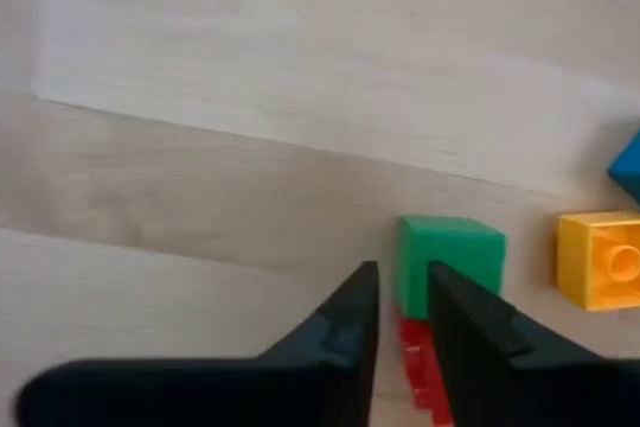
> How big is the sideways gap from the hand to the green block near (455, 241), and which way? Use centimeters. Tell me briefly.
Just about 1.3 centimeters to the right.
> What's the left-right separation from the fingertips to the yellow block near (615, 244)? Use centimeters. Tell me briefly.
Approximately 7.6 centimeters to the right.
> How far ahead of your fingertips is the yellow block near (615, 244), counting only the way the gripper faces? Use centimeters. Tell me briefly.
About 2.8 centimeters along the axis.
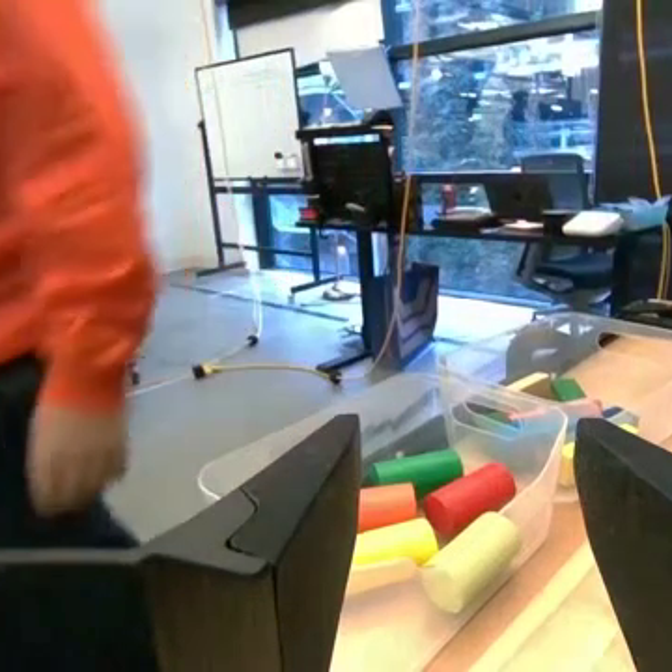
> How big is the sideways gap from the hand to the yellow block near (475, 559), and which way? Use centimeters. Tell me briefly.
Just about 3.1 centimeters to the right.
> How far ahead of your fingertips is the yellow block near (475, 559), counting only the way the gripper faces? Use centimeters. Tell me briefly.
About 17.3 centimeters along the axis.
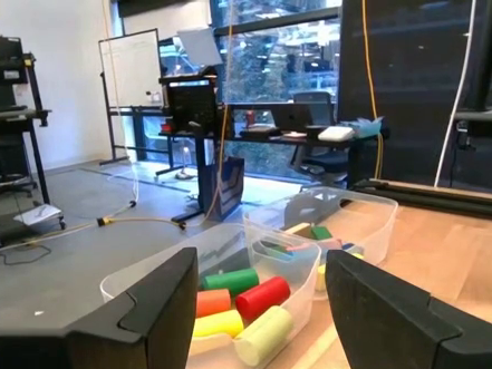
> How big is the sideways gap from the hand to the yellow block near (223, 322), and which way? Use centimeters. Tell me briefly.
Just about 0.8 centimeters to the left.
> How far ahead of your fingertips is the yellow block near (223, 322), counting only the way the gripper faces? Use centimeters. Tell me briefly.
About 19.0 centimeters along the axis.
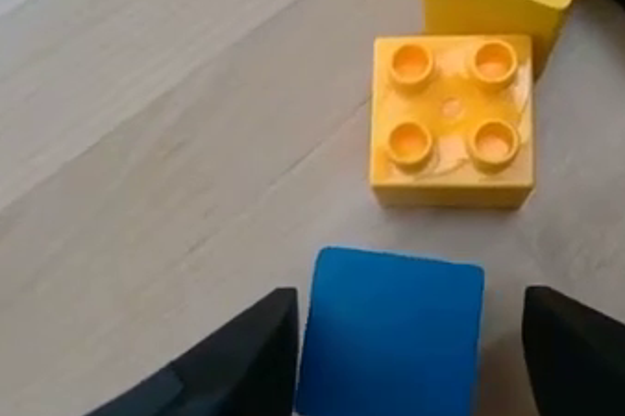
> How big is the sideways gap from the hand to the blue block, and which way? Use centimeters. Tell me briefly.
Just about 0.7 centimeters to the left.
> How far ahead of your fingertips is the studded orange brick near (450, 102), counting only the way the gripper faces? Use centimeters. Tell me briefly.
About 2.5 centimeters along the axis.
